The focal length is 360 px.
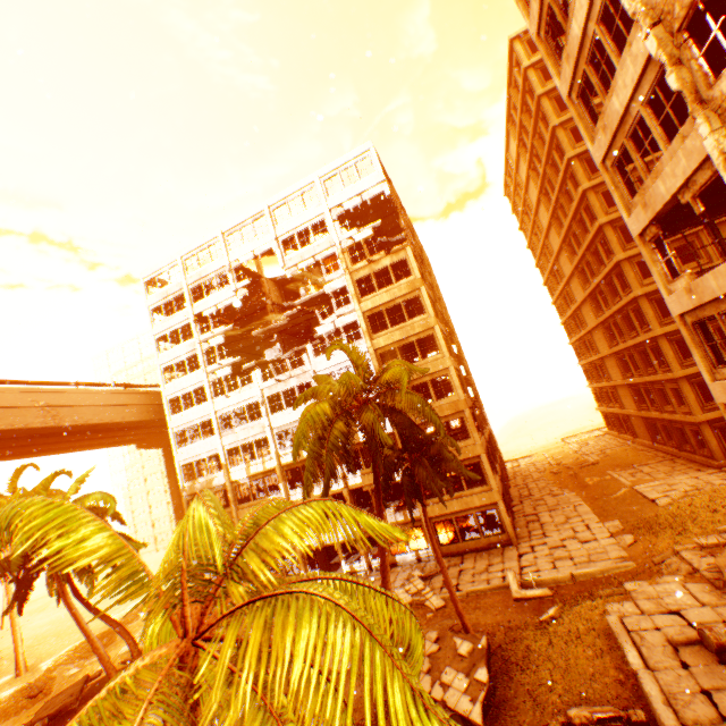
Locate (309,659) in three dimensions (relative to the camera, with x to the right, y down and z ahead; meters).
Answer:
(-0.48, 2.65, 3.24)

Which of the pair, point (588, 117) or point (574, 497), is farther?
point (574, 497)

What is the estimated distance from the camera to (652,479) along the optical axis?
1002 inches

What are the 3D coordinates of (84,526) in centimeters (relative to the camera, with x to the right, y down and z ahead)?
(-325, 191, 423)

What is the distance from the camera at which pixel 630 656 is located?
33.4ft

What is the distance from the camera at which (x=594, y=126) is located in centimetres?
1307

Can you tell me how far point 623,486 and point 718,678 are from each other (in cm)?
1974

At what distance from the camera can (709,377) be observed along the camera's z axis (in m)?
11.5

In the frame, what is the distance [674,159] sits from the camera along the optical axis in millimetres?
9375

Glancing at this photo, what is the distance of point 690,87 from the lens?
319 inches

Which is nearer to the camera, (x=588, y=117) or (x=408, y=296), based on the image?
(x=588, y=117)

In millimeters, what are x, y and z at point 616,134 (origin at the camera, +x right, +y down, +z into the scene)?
(8141, -7340, 11656)

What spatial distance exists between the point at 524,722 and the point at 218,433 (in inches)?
1050

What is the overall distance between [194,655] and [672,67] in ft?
46.7

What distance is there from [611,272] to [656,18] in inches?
939

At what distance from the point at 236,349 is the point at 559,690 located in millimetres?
33739

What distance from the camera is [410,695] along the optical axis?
119 inches

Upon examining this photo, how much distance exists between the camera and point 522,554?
813 inches

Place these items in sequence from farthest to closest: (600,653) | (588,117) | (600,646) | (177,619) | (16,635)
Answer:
(16,635) → (588,117) → (600,646) → (600,653) → (177,619)

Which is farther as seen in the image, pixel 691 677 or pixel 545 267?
pixel 545 267

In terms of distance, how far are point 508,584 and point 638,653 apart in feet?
26.0

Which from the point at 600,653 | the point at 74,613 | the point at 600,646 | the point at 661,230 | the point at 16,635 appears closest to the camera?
the point at 600,653

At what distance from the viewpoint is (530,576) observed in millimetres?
17891
